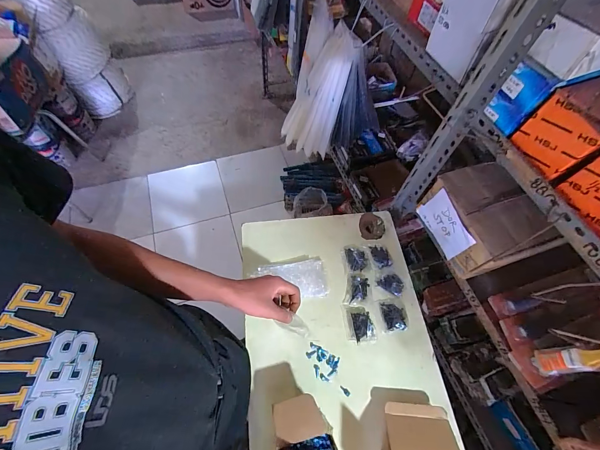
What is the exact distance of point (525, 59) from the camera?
0.430 m

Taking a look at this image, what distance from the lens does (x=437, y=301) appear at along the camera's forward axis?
851 millimetres

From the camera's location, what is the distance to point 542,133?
445 millimetres

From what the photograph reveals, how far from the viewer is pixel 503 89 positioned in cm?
46.3

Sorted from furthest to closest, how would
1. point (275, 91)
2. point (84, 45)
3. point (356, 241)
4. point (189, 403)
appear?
point (275, 91) → point (84, 45) → point (356, 241) → point (189, 403)

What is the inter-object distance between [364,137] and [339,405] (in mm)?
872

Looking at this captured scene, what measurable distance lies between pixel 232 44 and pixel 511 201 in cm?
258.0

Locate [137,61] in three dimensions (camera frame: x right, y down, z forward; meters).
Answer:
(-1.199, -1.212, 2.169)

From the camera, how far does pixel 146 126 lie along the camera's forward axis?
6.487 ft

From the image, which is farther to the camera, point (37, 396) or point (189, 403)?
point (189, 403)

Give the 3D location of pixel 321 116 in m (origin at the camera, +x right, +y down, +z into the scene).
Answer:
(0.068, -0.336, 0.912)

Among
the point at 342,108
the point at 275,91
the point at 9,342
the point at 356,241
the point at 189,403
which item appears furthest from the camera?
the point at 275,91

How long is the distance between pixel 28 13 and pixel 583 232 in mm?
2229

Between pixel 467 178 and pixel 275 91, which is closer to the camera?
pixel 467 178

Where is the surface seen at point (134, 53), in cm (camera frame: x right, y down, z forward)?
(-122.9, -127.6, 218.4)

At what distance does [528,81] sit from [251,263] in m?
0.615

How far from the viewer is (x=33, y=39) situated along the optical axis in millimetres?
1374

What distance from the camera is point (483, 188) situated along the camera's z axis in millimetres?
621

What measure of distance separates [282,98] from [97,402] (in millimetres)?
2289

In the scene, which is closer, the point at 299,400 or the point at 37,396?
the point at 37,396

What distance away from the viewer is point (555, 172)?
1.450 ft

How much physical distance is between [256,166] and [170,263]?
4.535 ft

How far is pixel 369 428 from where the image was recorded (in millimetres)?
557
